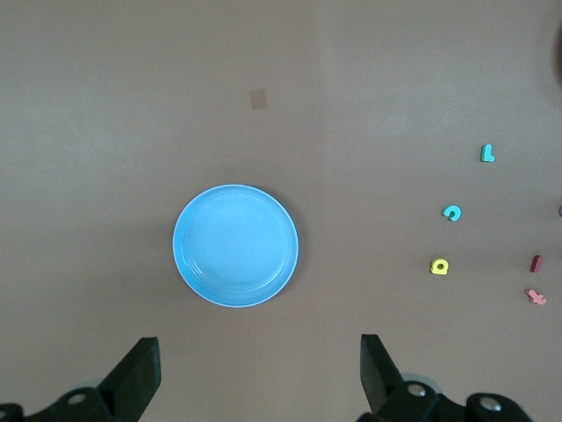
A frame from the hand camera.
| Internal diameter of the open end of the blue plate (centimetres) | 19 cm |
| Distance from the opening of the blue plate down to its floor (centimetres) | 2 cm |
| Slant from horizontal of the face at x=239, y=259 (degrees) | 1° |
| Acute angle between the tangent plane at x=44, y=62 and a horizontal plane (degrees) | 0° |
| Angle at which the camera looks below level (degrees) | 81° |
